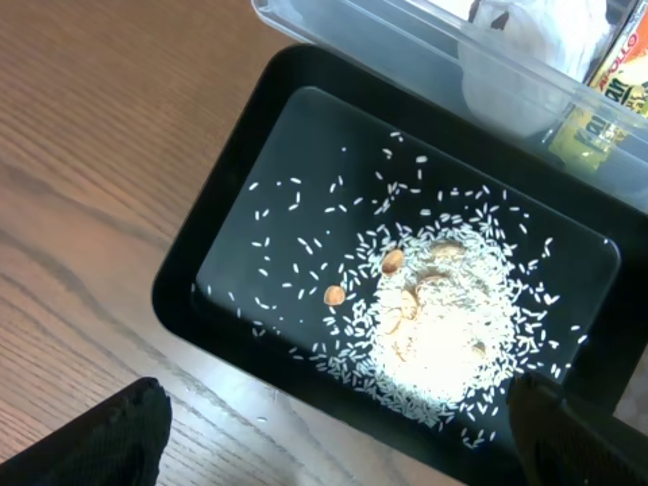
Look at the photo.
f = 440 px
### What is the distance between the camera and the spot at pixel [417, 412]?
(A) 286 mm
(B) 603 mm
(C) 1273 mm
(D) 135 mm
(A) 286 mm

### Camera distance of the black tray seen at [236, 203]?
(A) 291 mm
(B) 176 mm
(A) 291 mm

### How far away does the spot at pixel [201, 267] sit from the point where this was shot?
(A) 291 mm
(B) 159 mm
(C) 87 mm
(A) 291 mm

